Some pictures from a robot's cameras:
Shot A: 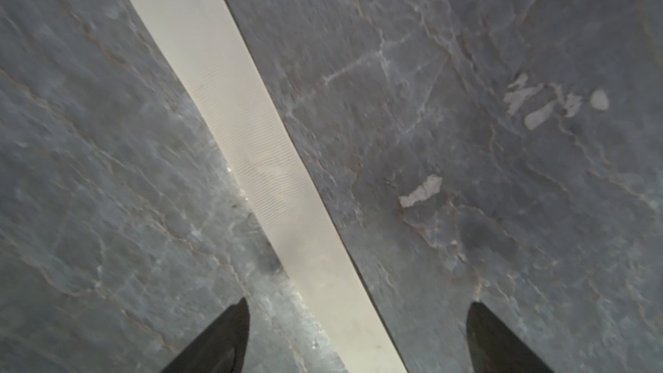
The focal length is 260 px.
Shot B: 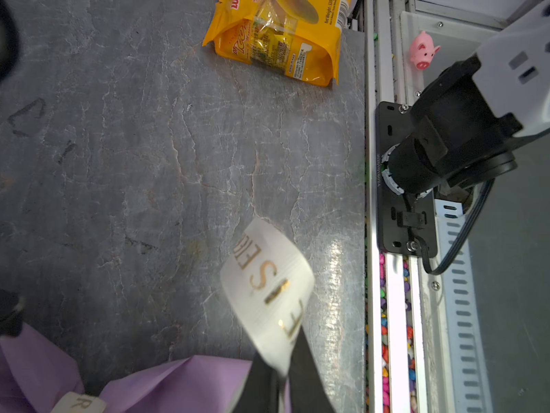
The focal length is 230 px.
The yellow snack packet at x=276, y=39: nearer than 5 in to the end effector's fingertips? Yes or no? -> no
